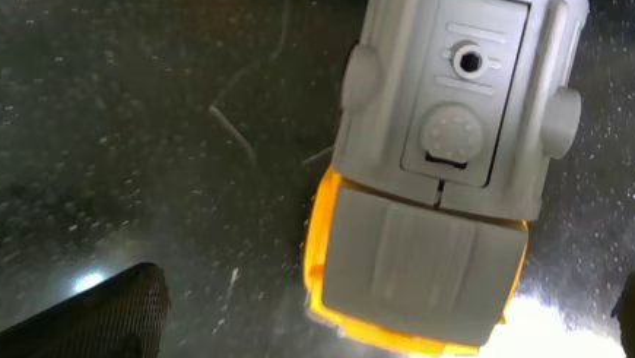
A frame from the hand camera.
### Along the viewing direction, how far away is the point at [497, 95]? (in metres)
0.085

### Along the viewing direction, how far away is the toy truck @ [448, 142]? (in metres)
0.087

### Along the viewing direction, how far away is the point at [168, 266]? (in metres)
0.178

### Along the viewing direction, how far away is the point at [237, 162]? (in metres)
0.171

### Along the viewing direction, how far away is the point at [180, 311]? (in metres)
0.179

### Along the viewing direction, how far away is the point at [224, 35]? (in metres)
0.169

